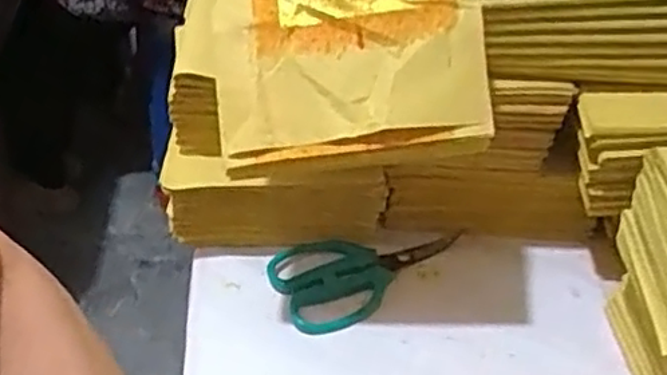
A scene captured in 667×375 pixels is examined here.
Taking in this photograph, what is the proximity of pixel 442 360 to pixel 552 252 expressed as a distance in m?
0.147

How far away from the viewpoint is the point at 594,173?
1.869 feet

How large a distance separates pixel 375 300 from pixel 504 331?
93 mm

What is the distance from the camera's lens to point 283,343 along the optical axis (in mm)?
575

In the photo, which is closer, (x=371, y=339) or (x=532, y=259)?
(x=371, y=339)

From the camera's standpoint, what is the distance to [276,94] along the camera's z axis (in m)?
0.498

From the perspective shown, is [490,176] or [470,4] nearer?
[470,4]

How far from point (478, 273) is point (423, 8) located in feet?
0.717

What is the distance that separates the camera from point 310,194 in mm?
607

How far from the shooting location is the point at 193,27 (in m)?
0.765

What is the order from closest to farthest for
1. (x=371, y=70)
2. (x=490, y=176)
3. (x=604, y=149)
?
(x=371, y=70), (x=604, y=149), (x=490, y=176)

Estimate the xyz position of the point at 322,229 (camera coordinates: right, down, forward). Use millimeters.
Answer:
(-10, 34, 637)

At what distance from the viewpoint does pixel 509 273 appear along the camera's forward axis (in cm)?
61.8

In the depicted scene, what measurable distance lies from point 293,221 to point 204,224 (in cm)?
7.1

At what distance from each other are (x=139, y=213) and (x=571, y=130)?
1.667 metres

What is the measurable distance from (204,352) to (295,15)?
9.90 inches

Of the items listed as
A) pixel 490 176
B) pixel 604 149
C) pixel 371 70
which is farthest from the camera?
pixel 490 176

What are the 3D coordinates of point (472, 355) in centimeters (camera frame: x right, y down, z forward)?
(9.6, 11.8, 56.6)

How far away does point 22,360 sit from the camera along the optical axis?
31.2 centimetres

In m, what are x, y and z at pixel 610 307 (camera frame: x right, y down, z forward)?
(0.197, 0.087, 0.596)

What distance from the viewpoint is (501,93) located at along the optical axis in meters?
0.569

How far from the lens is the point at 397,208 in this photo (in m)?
0.653

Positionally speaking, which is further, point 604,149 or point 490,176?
point 490,176
